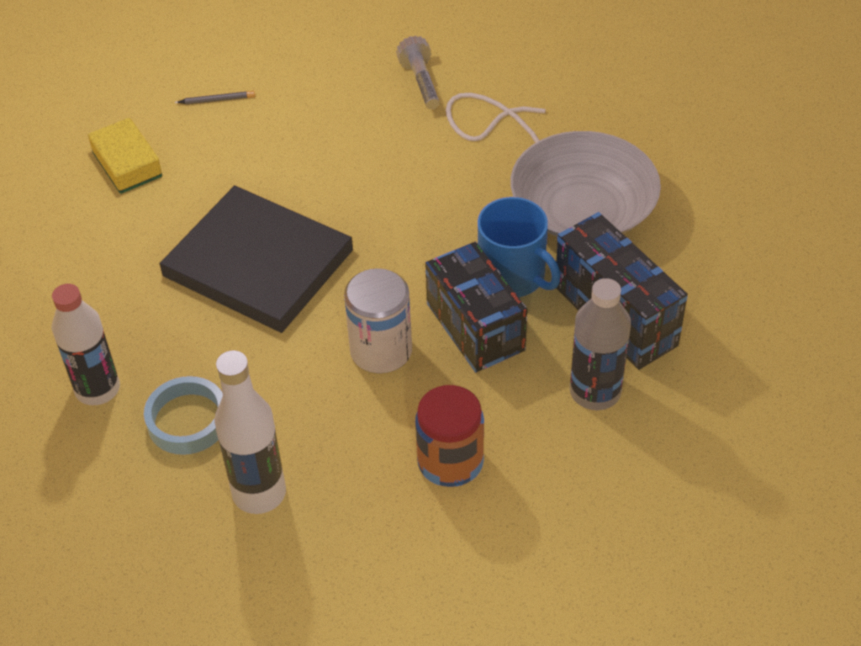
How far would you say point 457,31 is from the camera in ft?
6.825

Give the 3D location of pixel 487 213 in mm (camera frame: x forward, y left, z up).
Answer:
(1739, -69, 133)

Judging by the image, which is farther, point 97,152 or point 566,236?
point 97,152

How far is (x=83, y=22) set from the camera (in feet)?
6.932

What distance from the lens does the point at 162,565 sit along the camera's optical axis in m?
1.533

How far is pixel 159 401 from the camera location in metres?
1.654

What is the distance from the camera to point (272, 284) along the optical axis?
1.746 meters

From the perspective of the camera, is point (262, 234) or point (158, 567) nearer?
point (158, 567)

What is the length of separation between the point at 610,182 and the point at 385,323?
1.387ft

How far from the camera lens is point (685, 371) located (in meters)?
1.681

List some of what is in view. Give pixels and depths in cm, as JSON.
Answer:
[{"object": "box", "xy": [257, 257], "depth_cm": 177.5}, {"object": "bottle", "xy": [83, 347], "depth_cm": 159.0}]

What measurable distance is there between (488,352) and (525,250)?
0.131 m

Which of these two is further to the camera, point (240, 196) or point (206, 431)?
point (240, 196)

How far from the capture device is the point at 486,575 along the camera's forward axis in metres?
1.516

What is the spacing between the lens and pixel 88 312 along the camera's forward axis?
1.580m

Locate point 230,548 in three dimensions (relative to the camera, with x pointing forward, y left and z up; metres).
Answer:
(1.544, 0.215, -0.243)

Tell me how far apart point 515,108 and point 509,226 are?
255 mm

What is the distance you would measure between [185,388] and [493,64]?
26.95 inches
